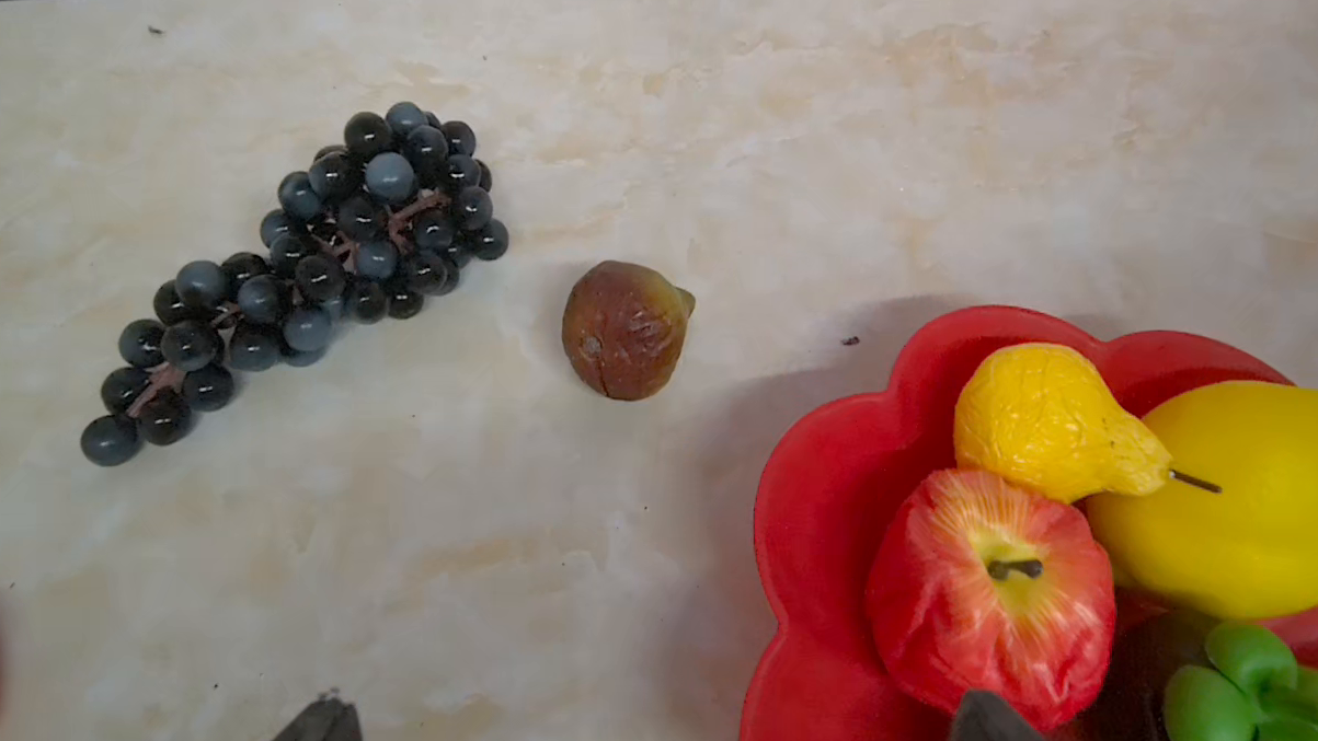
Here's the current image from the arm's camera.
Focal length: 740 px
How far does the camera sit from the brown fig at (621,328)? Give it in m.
0.276 m
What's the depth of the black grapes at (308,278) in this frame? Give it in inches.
11.0 in
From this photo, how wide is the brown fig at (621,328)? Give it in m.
0.047 m
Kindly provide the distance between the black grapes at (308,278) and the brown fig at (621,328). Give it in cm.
12.1 cm
